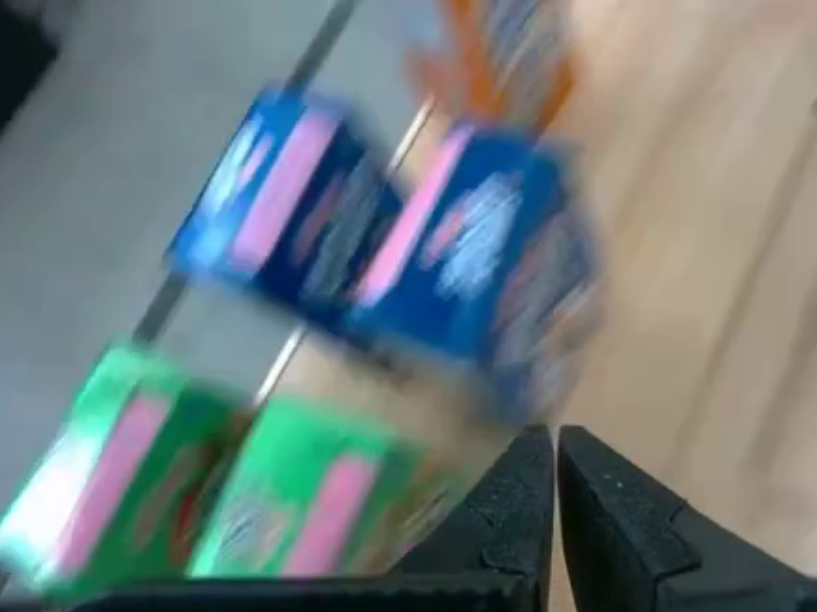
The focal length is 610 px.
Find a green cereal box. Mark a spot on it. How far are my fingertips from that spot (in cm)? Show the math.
Where the fingertips would meet: at (555, 451), depth: about 11.0 cm
Green cereal box: at (98, 530), depth: about 17.7 cm
Forward = object depth - fingertip depth = 17.7 - 11.0 = 6.7 cm
Right of the fingertips: about -12.7 cm
Down from the fingertips: about 3.5 cm
Distance = sqrt(forward^2 + right^2 + down^2) = sqrt(6.7^2 + (-12.7)^2 + 3.5^2) = 14.8 cm
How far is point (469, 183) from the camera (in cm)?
17.5
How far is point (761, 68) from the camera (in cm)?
30.4
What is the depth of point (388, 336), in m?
0.17
